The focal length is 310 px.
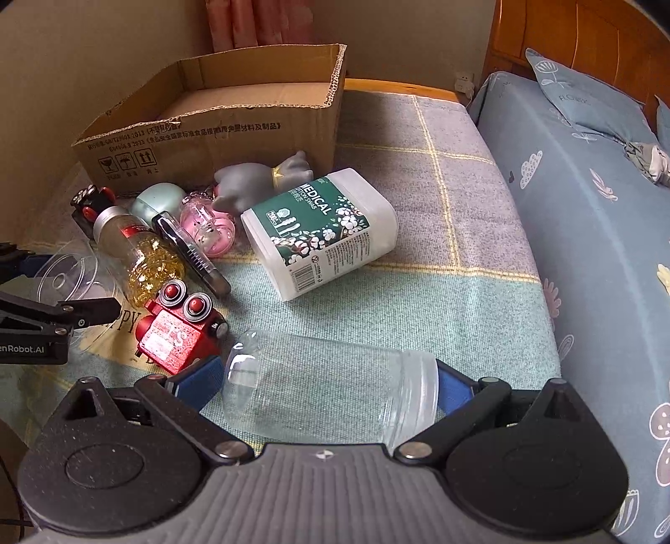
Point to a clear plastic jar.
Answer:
[331, 393]

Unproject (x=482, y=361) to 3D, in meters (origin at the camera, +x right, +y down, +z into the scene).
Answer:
(0.100, 0.046, 0.174)

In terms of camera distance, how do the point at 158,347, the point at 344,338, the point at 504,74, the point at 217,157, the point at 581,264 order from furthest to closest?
1. the point at 504,74
2. the point at 581,264
3. the point at 217,157
4. the point at 344,338
5. the point at 158,347

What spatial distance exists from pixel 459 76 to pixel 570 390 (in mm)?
1516

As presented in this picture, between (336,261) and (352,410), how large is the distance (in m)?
0.085

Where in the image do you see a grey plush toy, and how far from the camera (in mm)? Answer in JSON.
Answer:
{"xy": [251, 184], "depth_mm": 207}

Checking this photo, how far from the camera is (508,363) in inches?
6.75

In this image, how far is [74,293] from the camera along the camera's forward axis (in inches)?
8.17

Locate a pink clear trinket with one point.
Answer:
[210, 226]

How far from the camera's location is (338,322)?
7.55 inches

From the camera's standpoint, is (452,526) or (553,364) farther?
(553,364)

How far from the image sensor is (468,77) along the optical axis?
42.29 inches

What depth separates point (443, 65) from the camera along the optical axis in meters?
1.057

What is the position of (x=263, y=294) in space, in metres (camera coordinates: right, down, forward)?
(-0.040, 0.005, 0.203)

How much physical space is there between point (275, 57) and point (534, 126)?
0.721 meters

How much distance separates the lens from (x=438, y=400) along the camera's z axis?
115 millimetres

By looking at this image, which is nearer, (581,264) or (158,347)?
(158,347)

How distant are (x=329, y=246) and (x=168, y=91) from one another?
38.2cm

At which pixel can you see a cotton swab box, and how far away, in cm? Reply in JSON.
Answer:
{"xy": [318, 230], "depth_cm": 17.6}

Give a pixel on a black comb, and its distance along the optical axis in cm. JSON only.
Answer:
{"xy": [193, 251], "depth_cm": 18.6}

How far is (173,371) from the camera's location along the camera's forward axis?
147 mm

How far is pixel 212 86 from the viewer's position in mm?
384
